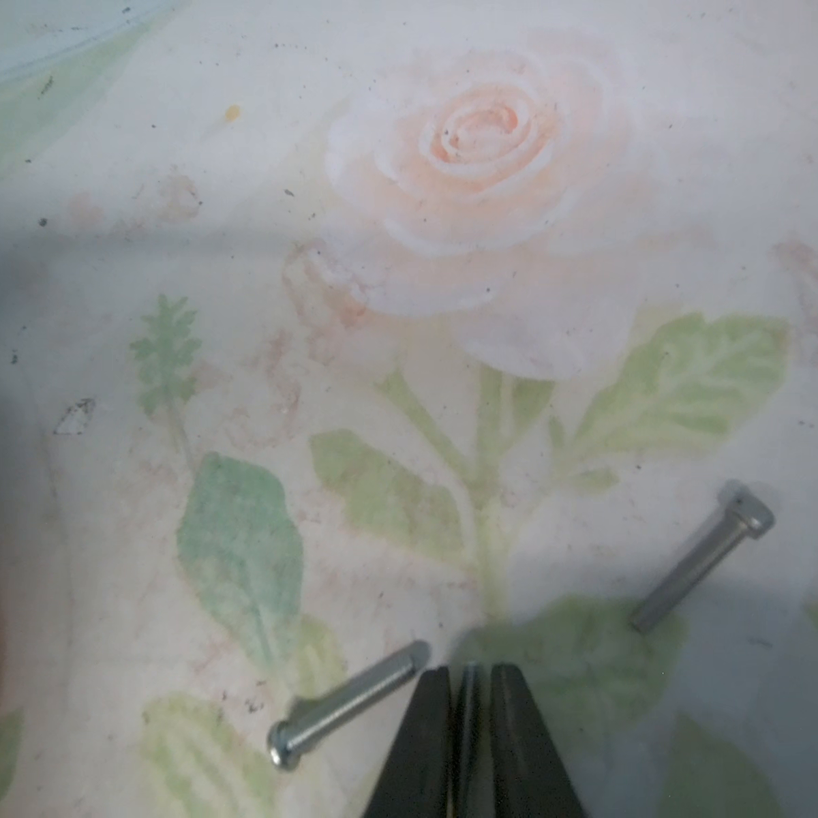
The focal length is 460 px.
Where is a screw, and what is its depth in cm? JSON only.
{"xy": [748, 518], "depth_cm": 9.8}
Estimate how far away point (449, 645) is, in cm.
10.3
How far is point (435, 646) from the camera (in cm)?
10.3
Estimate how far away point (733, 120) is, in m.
0.130
